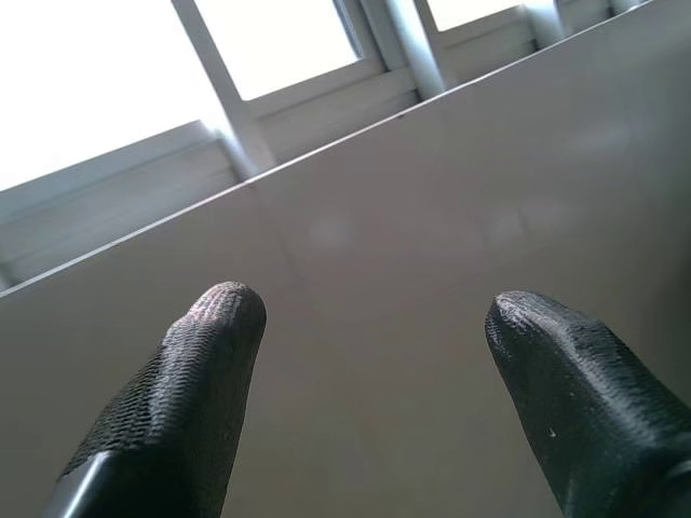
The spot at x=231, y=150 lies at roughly 305 mm from the camera.
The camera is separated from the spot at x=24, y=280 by 260 mm.
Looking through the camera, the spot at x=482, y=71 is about 437 mm away.
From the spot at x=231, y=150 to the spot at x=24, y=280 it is 149 mm.
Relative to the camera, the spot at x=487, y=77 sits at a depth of 332 mm.
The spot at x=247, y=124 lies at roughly 298 mm from the camera.
